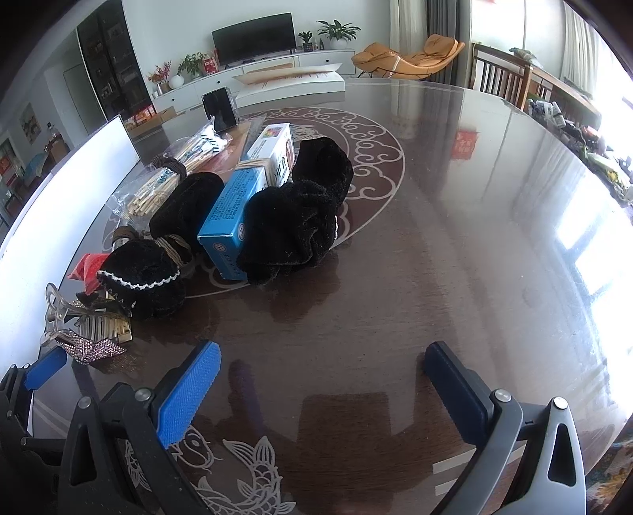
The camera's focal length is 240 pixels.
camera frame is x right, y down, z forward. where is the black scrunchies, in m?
[-0.011, -0.024, 0.111]
